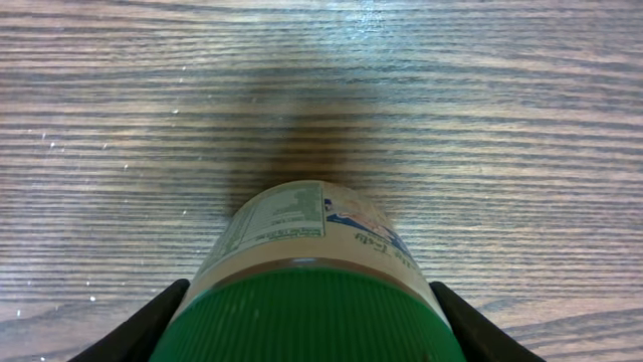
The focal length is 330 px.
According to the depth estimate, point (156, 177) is 12 centimetres from the camera.
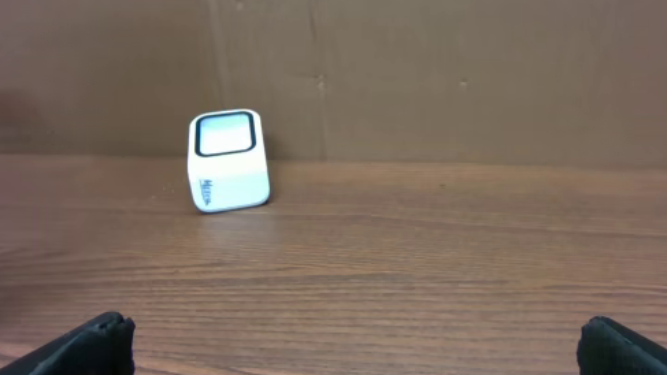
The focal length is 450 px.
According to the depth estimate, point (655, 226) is 44 centimetres from the camera.
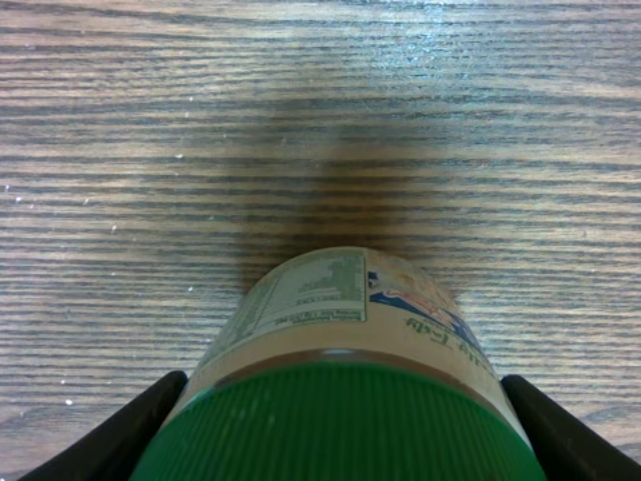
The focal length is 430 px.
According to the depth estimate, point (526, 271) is 12 centimetres from the camera.
